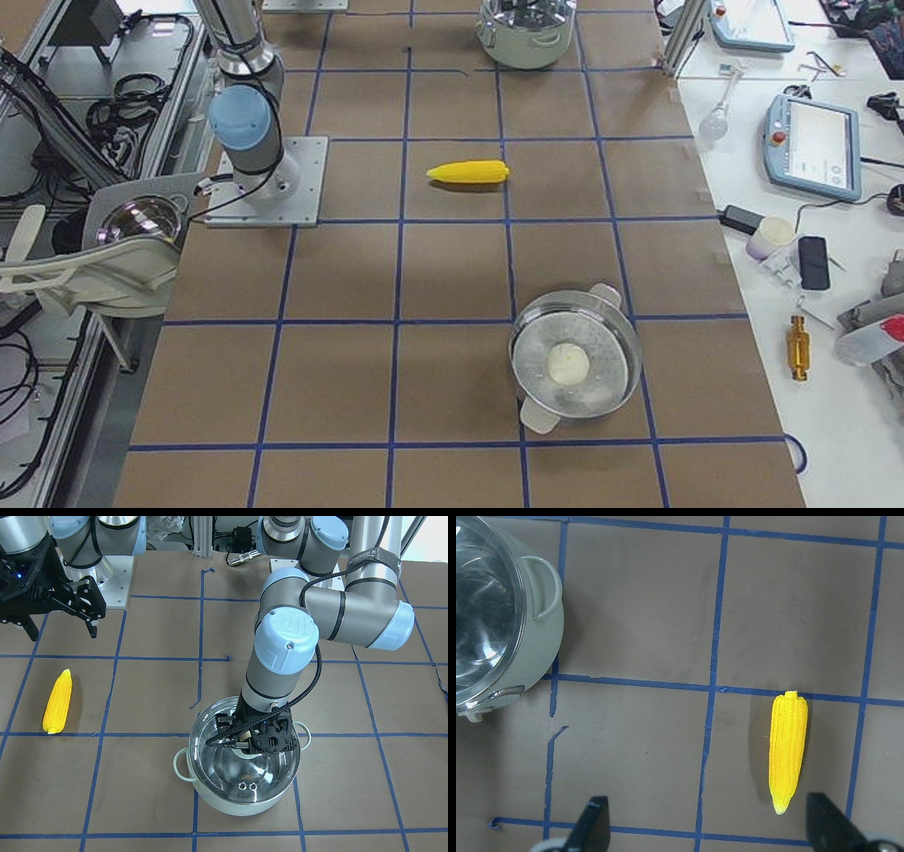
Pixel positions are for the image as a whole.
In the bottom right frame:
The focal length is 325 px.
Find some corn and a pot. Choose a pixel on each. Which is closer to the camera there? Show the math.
Corn: pixel (787, 751), depth ≈ 46.1 cm
Pot: pixel (532, 635), depth ≈ 37.2 cm
Compare the depths: 37.2 < 46.1
Closer: pot
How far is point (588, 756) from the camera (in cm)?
50.7
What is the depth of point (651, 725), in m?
0.50
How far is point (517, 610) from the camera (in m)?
0.36
